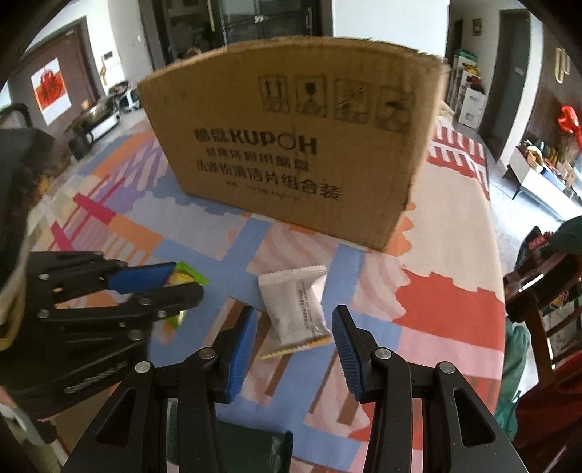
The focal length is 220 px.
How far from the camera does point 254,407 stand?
0.118 m

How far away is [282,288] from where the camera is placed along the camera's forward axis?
15.4 cm

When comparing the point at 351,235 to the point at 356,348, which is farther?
the point at 351,235

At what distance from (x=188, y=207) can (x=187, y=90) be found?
139mm

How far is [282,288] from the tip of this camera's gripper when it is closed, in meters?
0.029

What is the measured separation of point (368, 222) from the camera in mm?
155

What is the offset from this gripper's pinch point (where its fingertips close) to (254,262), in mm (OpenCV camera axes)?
(-34, -26, 52)

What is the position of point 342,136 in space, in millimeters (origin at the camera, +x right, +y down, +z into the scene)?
(26, -61, 108)

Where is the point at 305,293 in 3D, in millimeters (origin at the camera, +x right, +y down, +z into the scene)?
(7, 27, 140)

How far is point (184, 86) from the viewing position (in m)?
0.111

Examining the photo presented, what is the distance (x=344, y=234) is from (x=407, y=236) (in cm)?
6.3

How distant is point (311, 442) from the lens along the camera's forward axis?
10.1 cm

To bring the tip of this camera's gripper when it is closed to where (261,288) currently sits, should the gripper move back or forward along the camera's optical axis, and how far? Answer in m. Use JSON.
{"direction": "forward", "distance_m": 0.033}

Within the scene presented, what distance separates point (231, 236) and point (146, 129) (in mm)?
536

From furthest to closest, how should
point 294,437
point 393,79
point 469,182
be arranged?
point 469,182, point 294,437, point 393,79

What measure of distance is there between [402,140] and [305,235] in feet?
0.387

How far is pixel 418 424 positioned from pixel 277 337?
116mm

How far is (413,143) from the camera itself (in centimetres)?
9.2

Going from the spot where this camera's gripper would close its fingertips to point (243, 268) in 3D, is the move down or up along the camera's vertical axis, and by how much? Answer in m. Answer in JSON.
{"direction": "up", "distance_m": 0.022}

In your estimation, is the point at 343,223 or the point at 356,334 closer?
the point at 356,334

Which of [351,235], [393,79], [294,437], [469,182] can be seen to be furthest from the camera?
[469,182]

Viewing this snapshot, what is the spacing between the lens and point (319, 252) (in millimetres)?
183

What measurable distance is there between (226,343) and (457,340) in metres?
0.160

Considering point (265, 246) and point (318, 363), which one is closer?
point (318, 363)

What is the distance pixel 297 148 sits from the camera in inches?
5.03

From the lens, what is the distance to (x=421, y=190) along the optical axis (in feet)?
0.727

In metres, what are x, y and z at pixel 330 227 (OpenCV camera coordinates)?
(0.030, -0.019, 0.180)
